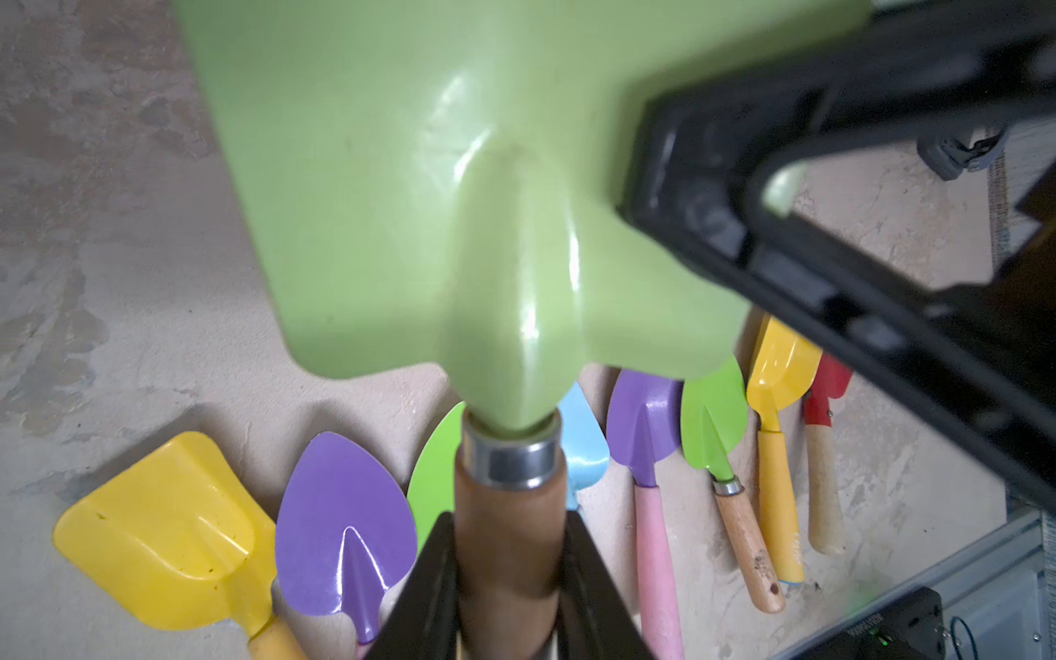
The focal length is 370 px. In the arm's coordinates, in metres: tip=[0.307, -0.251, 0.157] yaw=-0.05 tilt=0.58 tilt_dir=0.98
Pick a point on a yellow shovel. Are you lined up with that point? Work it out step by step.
Yellow shovel: at (170, 537)
Where the gripper would land: (510, 529)
Offset right in the image ≈ -0.130 m
Offset up in the image ≈ -0.049 m
Image right, in the arm's axes = (cos(yaw), sin(yaw)) = (cos(-0.05), sin(-0.05)) = (0.999, -0.050)
Image up, in the arm's axes = (-sin(yaw), cos(yaw)) = (0.050, 0.999)
Move = offset right × image right + offset up × image up = -0.130 × (0.999, -0.050) + (-0.049) × (0.050, 0.999) = (-0.132, -0.042) m
Goal = tip + move = (0.307, -0.251) + (-0.132, -0.042) = (0.175, -0.293) m
Length of the move = √((-0.132)² + (-0.042)²) = 0.139 m
Lined up (within 0.02 m)? 0.139 ≥ 0.02, so no
